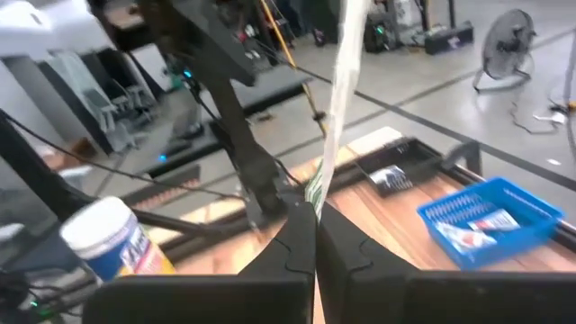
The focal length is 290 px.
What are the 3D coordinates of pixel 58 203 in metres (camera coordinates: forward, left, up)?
(0.534, 0.421, -0.074)

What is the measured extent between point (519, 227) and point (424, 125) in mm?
2211

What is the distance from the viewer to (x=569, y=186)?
146.3 cm

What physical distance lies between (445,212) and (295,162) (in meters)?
2.17

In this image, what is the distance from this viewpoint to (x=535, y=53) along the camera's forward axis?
111.86 inches

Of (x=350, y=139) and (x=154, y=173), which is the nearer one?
(x=154, y=173)

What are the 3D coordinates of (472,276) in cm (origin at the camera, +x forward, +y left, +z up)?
(3.5, -2.3, -1.4)

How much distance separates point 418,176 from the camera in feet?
1.95

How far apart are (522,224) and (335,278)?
0.52m

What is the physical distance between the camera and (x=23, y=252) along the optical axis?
65.09 inches

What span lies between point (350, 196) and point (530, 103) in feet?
7.77

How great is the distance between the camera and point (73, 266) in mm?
1430

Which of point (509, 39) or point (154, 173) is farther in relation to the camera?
point (509, 39)

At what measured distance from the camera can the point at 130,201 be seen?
310.7cm

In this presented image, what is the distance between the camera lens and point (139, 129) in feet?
16.25

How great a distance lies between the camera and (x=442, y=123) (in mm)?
2373

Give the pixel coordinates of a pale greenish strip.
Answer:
(341, 82)

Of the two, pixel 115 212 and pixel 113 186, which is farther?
pixel 113 186

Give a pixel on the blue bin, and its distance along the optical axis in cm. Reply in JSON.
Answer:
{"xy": [490, 216], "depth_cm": 47.7}
